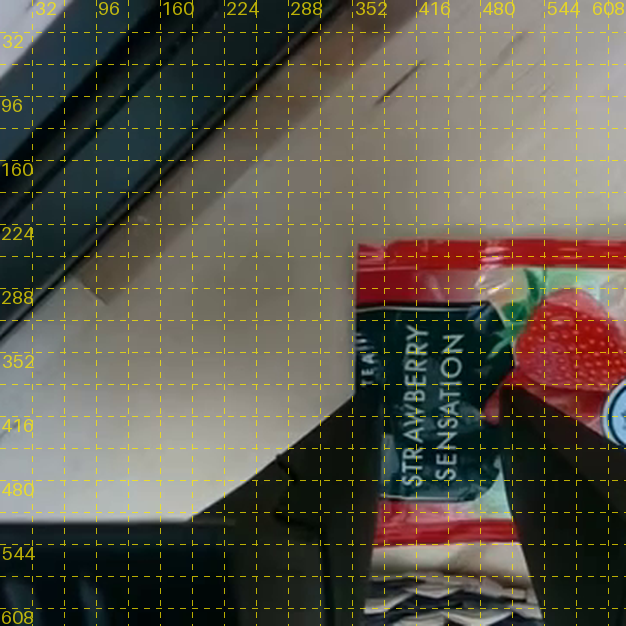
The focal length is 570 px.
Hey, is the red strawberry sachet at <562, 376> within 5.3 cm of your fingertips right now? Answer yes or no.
yes
